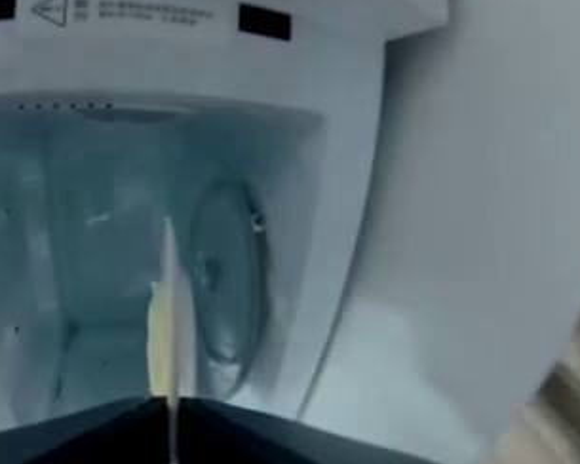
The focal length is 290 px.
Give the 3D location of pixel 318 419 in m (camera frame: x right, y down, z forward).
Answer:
(0.030, 0.141, 0.205)

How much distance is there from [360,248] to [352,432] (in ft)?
0.41

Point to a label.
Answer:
(109,6)

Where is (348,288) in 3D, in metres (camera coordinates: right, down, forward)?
(0.038, 0.034, 0.187)

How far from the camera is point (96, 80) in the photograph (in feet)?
0.23

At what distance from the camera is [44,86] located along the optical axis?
0.201ft

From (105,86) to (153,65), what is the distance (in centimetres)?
1.6

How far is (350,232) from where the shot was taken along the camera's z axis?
0.17 m

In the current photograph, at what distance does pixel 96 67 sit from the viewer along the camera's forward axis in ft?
0.22

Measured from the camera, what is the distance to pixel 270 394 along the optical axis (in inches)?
7.59

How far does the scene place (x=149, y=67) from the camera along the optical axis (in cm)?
7.6

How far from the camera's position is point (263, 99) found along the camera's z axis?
10.2 centimetres

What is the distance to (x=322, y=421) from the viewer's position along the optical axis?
0.20 meters
